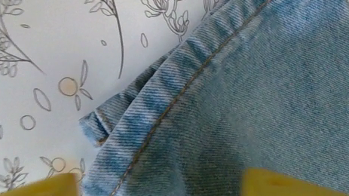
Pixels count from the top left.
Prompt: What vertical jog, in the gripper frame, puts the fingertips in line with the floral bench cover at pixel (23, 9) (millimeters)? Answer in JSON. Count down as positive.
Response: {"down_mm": -43}

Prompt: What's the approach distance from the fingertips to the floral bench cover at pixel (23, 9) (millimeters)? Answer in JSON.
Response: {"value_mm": 55}

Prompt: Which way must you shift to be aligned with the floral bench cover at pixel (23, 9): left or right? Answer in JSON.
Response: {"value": "left"}

